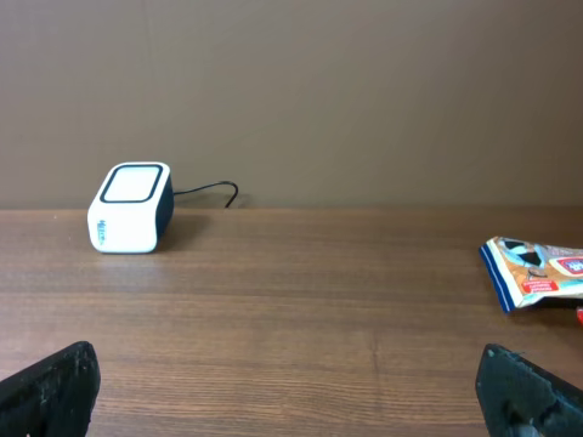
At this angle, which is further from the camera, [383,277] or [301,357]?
[383,277]

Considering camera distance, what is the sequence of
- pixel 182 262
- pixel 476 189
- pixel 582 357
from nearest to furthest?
1. pixel 582 357
2. pixel 182 262
3. pixel 476 189

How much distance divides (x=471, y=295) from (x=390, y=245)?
0.12 metres

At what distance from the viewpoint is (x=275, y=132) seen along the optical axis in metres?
0.60

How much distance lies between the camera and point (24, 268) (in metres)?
0.49

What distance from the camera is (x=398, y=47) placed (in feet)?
1.79

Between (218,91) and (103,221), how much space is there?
0.802ft

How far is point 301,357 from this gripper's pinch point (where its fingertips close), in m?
0.27

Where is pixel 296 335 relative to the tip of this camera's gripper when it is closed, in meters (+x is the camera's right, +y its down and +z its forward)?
(0.006, 0.075, 0.275)

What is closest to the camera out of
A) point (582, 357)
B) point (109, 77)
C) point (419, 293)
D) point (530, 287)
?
point (582, 357)

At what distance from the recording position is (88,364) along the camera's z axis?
9.0 centimetres

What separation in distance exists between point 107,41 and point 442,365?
1.917 ft

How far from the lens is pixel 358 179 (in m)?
0.63

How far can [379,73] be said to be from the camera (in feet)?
1.83

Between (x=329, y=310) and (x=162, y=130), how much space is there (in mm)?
388

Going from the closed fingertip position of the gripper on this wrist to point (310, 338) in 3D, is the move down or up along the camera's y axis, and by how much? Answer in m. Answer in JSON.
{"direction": "down", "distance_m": 0.077}

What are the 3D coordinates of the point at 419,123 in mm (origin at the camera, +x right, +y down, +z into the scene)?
(191, -142, 586)

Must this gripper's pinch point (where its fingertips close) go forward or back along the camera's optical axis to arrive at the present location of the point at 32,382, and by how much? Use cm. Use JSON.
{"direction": "back", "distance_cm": 2.4}

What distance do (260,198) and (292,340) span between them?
1.059ft

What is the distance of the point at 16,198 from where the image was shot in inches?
26.12

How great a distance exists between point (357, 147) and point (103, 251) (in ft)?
1.28

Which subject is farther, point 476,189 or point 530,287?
point 476,189

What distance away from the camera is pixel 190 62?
0.56 metres

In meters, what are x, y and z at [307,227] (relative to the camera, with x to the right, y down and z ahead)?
(0.024, 0.013, 0.569)

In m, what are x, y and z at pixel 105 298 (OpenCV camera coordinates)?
(-0.204, 0.087, 0.428)

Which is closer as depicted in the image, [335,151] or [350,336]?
[350,336]

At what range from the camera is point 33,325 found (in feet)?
1.28
